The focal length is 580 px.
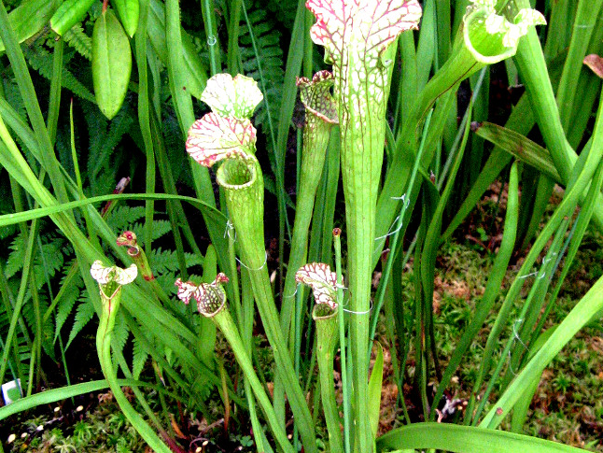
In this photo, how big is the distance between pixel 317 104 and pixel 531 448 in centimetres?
40

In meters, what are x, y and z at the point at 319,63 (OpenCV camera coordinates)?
(0.04, -0.38, 1.36)

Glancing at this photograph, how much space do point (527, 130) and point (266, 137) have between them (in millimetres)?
578

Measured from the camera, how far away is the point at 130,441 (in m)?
1.09

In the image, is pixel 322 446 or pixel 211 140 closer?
pixel 211 140

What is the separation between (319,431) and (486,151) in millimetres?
785

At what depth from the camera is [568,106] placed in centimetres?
96

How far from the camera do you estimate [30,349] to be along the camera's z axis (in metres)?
1.13

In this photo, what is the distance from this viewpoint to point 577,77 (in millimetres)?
938

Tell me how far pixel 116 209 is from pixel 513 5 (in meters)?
0.95

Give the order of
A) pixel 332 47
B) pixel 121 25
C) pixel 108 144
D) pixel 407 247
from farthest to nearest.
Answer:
pixel 407 247
pixel 108 144
pixel 121 25
pixel 332 47

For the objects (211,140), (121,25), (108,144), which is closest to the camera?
(211,140)

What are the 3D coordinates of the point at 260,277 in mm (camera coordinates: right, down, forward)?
(-45, 57, 650)

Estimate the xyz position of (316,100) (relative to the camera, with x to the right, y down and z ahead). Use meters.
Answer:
(0.02, -0.14, 0.62)

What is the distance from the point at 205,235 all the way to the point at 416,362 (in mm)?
675

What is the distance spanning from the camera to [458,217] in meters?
1.08

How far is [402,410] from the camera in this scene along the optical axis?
3.66ft

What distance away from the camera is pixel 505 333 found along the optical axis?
126 cm

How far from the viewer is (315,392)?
0.89 meters

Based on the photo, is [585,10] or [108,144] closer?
[585,10]

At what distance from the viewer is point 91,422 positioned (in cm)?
112

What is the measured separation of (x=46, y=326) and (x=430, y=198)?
2.62 feet

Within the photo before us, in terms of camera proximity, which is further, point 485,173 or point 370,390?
point 485,173
